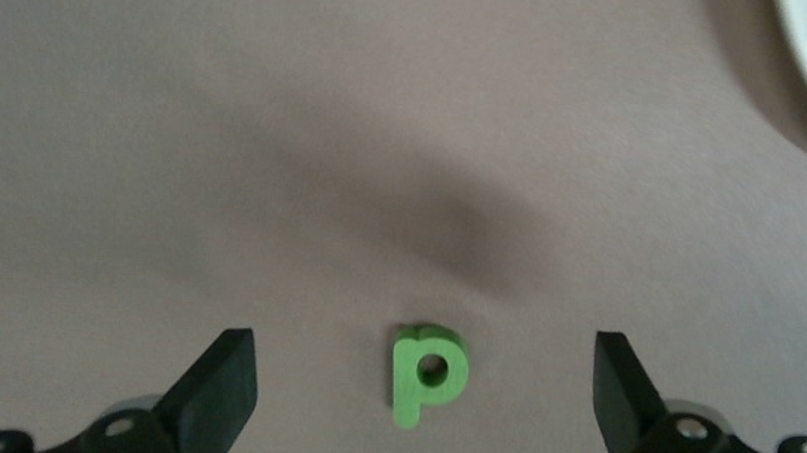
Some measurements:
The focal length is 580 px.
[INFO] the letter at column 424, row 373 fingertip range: 0.029 metres
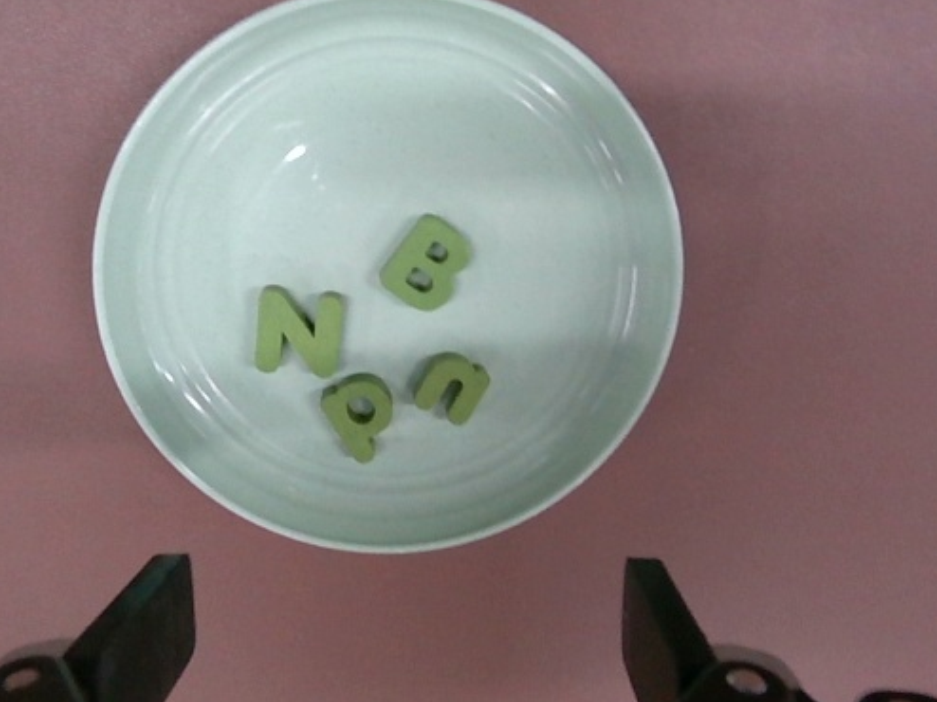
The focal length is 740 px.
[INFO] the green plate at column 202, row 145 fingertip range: 0.163 metres
